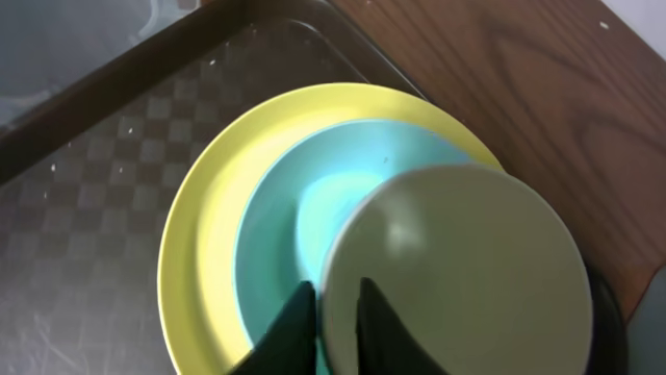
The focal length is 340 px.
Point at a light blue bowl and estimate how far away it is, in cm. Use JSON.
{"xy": [325, 175], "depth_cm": 17.5}
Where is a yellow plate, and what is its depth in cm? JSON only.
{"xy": [209, 345], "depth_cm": 15.2}
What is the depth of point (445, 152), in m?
0.15
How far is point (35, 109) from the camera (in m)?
0.16
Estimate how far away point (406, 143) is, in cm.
15.2
